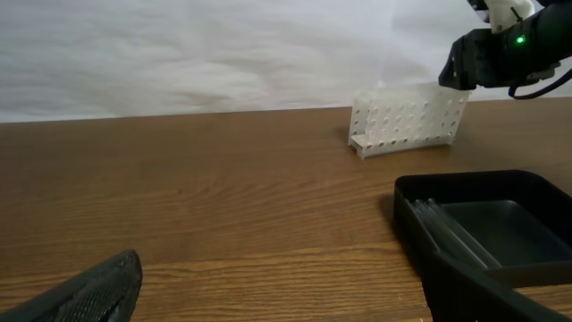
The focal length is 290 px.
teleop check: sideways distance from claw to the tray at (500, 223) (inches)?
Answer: right by 10.0 in
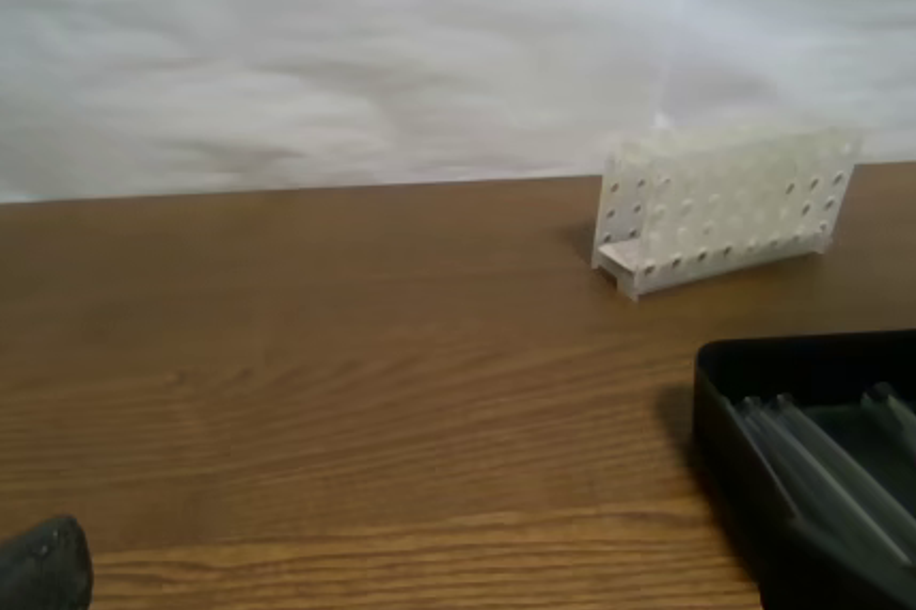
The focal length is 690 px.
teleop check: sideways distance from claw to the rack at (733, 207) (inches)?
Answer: right by 7.5 in
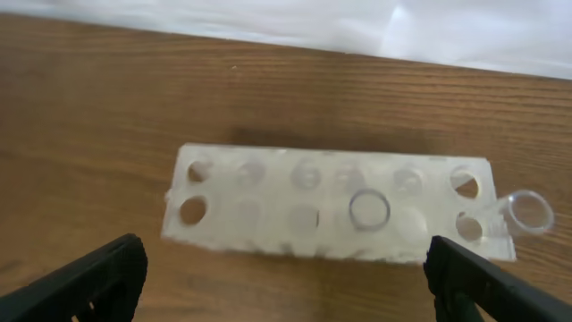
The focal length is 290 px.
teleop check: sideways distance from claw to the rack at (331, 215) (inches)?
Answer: right by 0.8 in
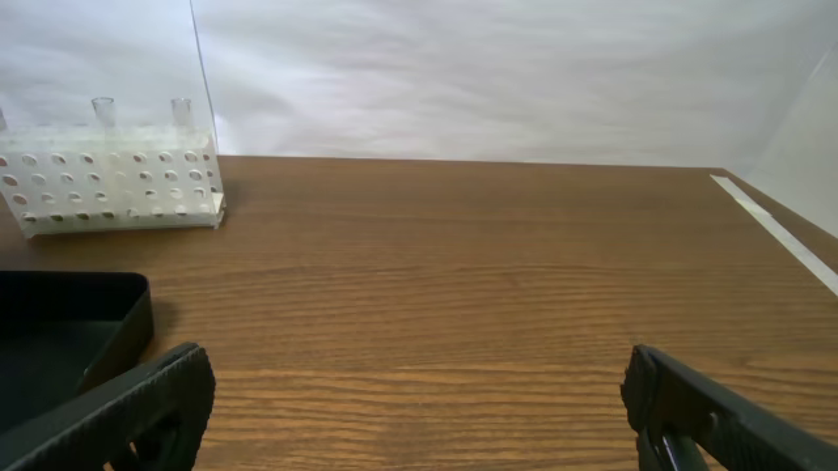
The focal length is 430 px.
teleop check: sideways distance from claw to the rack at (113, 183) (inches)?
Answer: left by 12.3 in
